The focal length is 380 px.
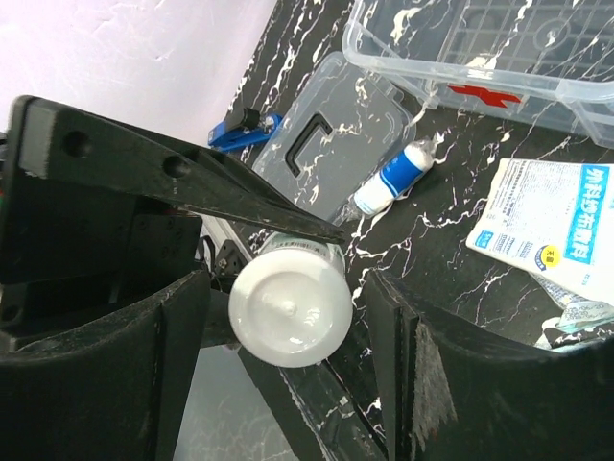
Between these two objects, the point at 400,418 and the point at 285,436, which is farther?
the point at 285,436

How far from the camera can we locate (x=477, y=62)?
352 mm

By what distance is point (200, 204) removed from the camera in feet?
0.476

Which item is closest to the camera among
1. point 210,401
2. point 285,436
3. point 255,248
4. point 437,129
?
point 437,129

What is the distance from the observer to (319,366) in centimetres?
45.9

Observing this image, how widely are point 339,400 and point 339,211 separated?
0.219m

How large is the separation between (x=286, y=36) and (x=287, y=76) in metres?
0.065

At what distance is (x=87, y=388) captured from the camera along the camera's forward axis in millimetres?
62

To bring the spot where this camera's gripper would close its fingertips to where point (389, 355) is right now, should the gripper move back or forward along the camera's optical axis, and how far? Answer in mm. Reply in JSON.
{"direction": "back", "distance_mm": 38}

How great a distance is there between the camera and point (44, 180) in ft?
0.399

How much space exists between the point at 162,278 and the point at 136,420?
11.5 centimetres

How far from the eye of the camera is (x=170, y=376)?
10.1cm

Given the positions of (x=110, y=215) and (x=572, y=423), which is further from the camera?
(x=110, y=215)

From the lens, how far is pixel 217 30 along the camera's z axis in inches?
23.66

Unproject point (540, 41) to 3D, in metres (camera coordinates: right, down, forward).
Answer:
(0.197, -0.162, 0.315)

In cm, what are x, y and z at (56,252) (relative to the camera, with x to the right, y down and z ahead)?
(-8.9, 0.6, 13.2)

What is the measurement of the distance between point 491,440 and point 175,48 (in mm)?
661

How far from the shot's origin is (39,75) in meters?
0.518

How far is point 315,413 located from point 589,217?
1.162ft

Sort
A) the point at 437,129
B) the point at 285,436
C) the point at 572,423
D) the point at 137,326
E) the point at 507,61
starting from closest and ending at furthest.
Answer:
1. the point at 572,423
2. the point at 137,326
3. the point at 507,61
4. the point at 437,129
5. the point at 285,436

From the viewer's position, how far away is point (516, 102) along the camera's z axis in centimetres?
27.6

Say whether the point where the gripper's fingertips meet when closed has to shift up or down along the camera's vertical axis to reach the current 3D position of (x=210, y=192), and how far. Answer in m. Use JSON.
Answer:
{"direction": "up", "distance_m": 0.033}

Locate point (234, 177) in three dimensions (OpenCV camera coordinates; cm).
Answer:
(-3.4, -2.7, 17.8)

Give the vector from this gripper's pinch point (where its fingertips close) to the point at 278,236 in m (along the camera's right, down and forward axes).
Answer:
(-0.005, -0.016, 0.019)

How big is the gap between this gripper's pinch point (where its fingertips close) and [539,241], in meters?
0.223

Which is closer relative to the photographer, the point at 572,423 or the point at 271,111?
the point at 572,423

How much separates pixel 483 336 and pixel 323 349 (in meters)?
0.071
